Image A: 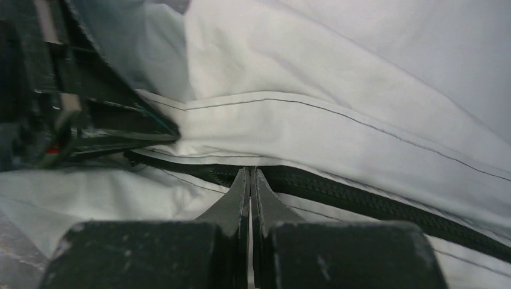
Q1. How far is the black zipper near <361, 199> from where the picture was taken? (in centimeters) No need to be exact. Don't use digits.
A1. sixteen centimetres

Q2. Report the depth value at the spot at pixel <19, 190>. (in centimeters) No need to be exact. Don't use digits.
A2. eighteen centimetres

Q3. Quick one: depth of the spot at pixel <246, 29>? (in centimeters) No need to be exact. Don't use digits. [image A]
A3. seventeen centimetres

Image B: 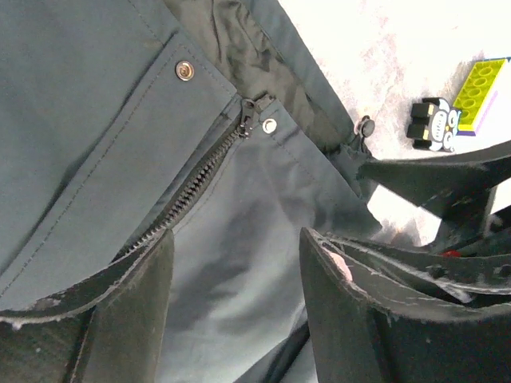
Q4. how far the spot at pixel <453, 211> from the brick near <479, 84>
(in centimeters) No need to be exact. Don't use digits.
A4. twenty-two centimetres

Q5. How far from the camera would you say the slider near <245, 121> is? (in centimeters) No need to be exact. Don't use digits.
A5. twenty-three centimetres

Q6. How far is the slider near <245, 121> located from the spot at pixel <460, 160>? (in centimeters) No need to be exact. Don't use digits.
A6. sixteen centimetres

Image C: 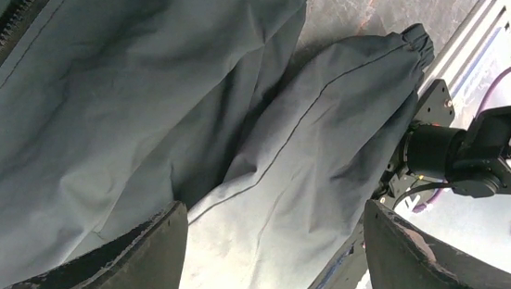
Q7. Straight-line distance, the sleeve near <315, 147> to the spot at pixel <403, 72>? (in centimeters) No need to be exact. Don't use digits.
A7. twelve centimetres

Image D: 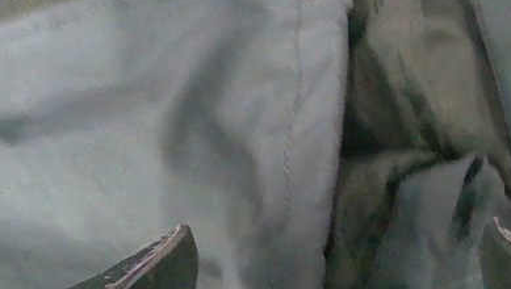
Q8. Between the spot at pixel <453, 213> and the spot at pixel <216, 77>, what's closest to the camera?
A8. the spot at pixel <453, 213>

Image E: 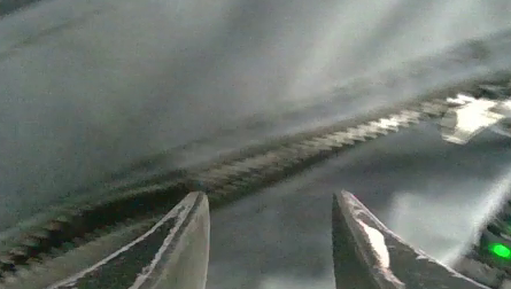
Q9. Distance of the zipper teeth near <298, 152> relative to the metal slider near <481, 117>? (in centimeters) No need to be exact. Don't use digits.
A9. six centimetres

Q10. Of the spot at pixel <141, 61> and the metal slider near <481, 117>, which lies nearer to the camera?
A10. the spot at pixel <141, 61>

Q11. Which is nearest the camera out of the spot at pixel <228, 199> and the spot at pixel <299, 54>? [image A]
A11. the spot at pixel <228, 199>

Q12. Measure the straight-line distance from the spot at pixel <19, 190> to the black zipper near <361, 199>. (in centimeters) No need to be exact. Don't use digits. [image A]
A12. twenty-three centimetres

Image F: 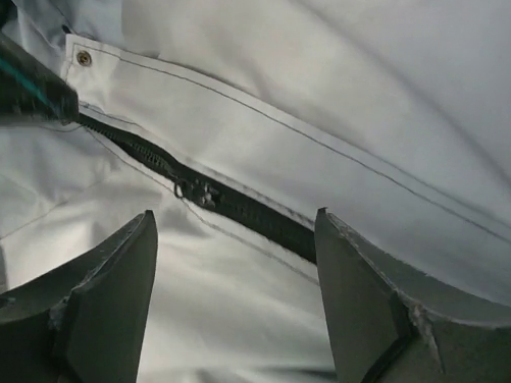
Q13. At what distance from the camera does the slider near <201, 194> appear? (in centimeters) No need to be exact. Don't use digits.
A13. twenty-two centimetres

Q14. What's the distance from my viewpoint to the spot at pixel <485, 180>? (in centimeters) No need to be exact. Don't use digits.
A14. twenty centimetres

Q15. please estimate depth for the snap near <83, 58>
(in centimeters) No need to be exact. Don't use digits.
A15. thirty-two centimetres

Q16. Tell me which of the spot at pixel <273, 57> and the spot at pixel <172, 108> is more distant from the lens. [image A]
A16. the spot at pixel <172, 108>

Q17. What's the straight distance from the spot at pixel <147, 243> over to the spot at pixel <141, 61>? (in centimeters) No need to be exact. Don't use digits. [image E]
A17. four centimetres

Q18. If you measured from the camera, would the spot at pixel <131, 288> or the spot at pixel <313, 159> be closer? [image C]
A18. the spot at pixel <131, 288>

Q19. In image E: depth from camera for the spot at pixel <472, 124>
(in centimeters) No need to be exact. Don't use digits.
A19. fifteen centimetres

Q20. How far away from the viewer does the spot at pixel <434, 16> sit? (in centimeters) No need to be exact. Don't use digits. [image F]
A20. twenty-three centimetres

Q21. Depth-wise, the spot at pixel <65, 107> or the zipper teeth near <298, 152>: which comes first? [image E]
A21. the spot at pixel <65, 107>

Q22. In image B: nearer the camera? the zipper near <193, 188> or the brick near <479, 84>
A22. the zipper

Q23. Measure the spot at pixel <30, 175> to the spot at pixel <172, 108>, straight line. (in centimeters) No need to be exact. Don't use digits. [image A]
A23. eleven centimetres

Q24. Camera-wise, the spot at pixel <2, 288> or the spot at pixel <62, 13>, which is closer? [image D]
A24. the spot at pixel <2, 288>

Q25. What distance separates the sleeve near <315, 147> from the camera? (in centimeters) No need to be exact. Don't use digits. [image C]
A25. thirty-six centimetres

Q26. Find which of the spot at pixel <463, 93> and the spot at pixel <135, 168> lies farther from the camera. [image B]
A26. the spot at pixel <463, 93>

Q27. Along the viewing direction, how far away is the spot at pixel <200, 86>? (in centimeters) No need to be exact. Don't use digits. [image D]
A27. seventeen centimetres

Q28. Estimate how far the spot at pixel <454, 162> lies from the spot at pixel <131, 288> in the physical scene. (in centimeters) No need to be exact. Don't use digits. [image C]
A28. forty centimetres

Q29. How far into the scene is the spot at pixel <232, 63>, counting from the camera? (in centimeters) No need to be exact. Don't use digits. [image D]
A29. eighteen centimetres

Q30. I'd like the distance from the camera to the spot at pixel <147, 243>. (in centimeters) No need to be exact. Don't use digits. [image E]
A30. ten centimetres

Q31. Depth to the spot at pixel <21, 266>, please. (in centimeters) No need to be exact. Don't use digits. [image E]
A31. fourteen centimetres

